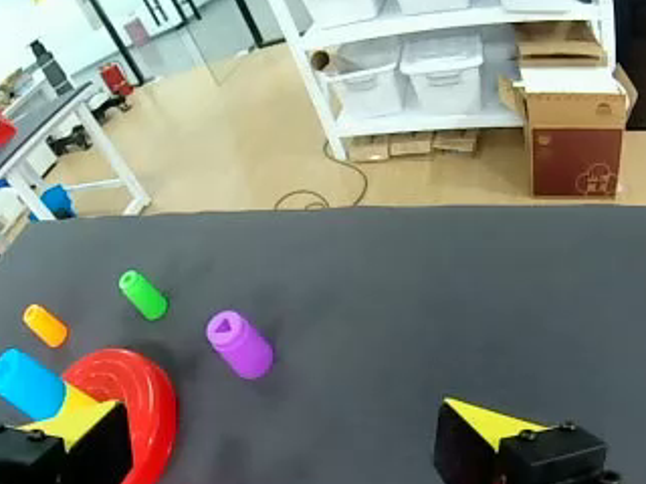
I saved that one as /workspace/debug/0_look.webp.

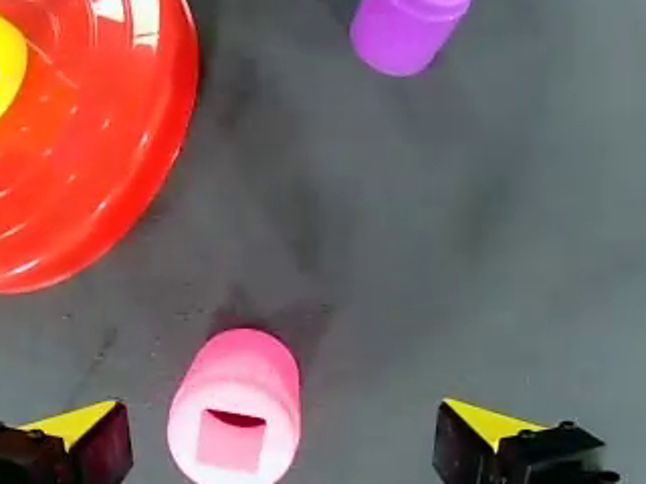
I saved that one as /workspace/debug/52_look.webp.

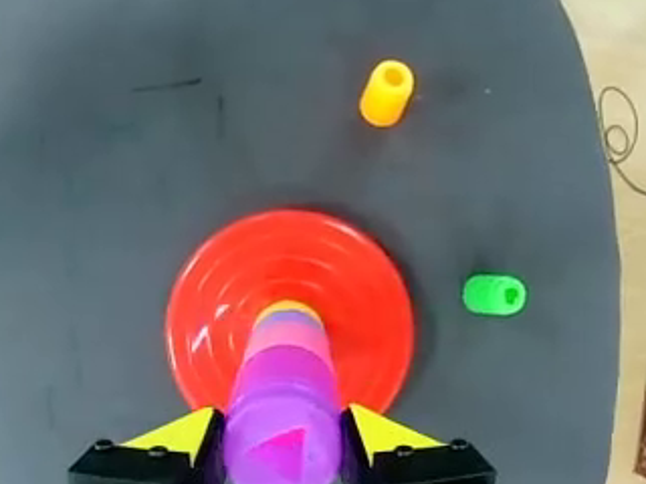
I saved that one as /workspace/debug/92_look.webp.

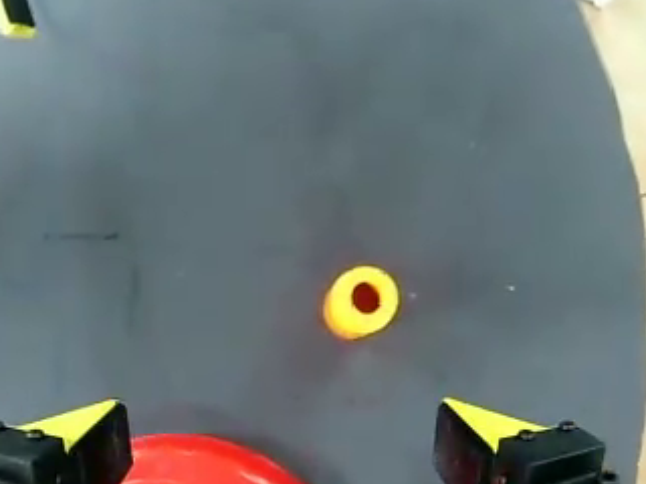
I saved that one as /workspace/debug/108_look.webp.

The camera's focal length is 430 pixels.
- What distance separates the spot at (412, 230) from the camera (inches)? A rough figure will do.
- 9 inches.
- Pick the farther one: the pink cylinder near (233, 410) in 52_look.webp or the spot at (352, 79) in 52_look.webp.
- The spot at (352, 79) in 52_look.webp.
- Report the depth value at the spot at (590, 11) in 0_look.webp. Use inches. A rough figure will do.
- 40 inches.
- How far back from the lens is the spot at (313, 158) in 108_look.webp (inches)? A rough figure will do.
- 10 inches.
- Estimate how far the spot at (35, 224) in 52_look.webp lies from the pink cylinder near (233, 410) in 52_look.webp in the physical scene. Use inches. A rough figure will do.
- 4 inches.
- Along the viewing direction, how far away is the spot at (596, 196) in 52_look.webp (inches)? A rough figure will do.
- 7 inches.
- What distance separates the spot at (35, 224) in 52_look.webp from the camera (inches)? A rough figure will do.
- 5 inches.
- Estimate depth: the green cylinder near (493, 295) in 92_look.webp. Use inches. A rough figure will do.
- 10 inches.
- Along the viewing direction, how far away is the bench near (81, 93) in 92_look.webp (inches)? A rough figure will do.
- 12 inches.
